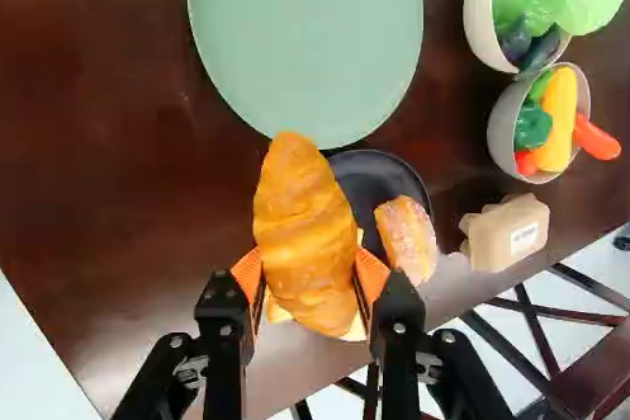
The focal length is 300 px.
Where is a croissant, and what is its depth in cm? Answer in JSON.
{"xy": [303, 215], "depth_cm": 16.6}
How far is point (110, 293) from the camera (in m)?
0.32
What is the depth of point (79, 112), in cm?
26.3
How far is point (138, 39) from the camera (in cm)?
26.4
